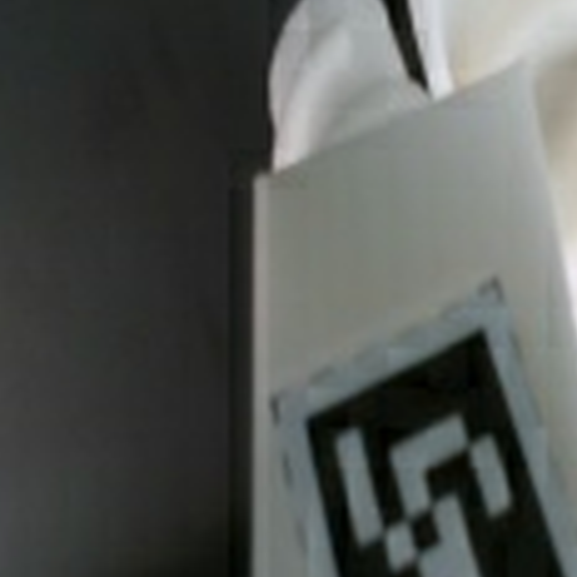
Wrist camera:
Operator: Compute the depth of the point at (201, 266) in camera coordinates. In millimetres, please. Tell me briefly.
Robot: 175 mm from the camera.
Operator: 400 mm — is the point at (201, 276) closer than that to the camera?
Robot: Yes.
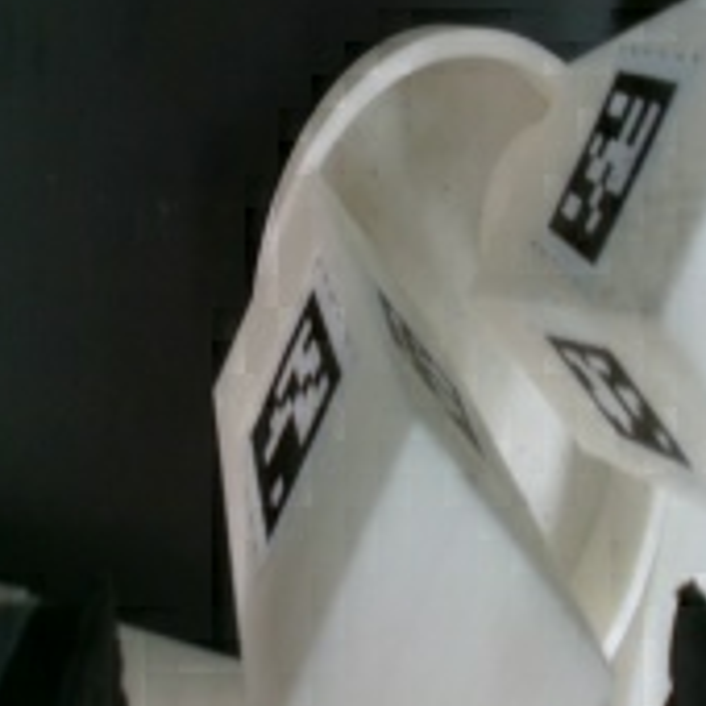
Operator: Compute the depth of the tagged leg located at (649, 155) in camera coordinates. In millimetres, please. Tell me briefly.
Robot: 102 mm from the camera.
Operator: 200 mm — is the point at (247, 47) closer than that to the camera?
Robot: Yes.
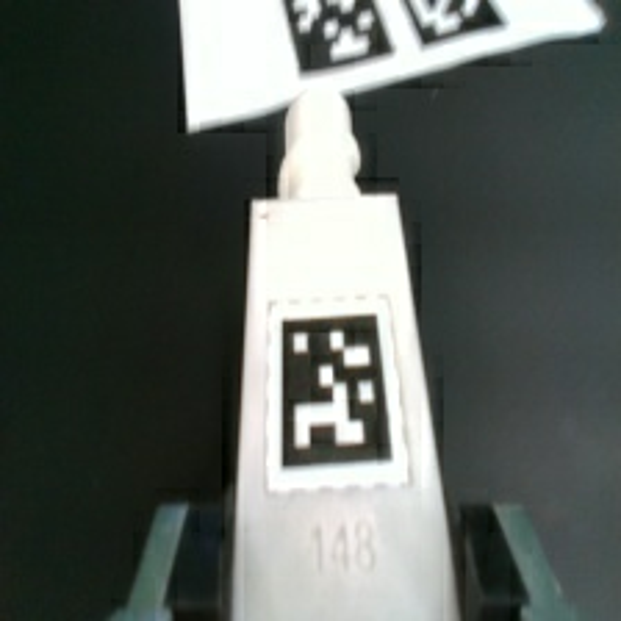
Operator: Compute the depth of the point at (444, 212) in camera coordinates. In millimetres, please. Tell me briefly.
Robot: 172 mm from the camera.
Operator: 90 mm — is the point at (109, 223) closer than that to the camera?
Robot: No.
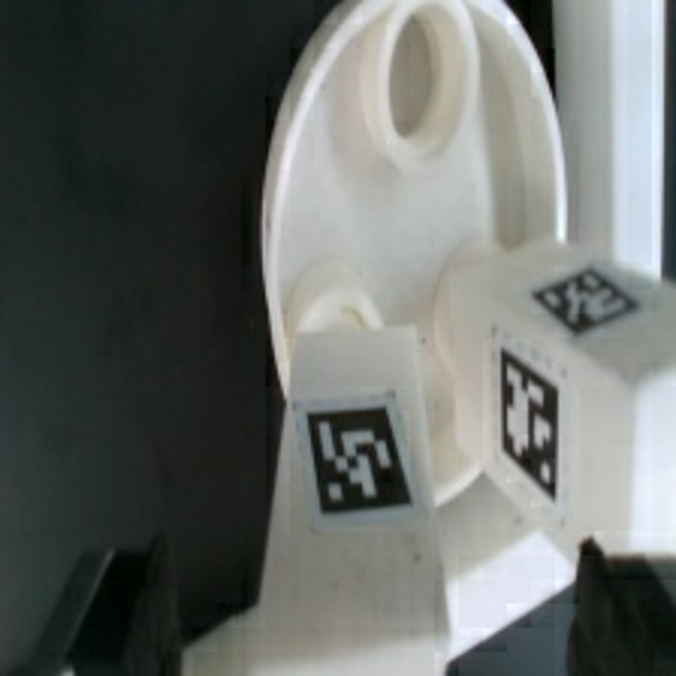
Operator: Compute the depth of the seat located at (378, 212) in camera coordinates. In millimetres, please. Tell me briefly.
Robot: 174 mm from the camera.
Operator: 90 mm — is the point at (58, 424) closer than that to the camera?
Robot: No.
